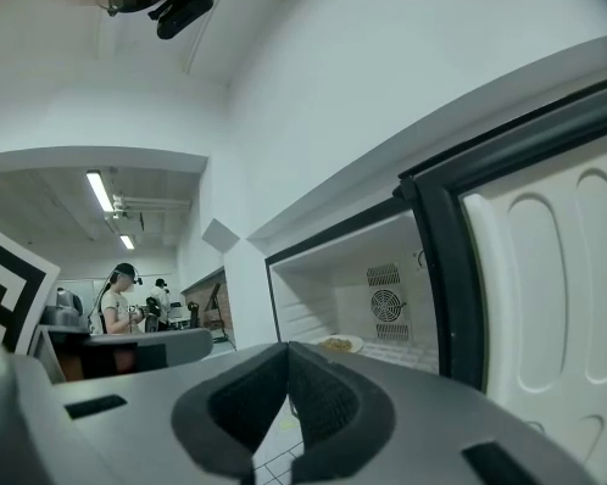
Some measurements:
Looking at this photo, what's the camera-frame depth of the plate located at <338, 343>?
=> Close to 40.7 cm.
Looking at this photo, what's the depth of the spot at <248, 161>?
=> Close to 103.6 cm.
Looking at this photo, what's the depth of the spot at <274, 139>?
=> Close to 81.7 cm.
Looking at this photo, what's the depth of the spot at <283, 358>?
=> Close to 9.2 cm.
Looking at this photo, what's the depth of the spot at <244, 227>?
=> Close to 106.6 cm.
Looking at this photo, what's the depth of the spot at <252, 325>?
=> Close to 97.4 cm.
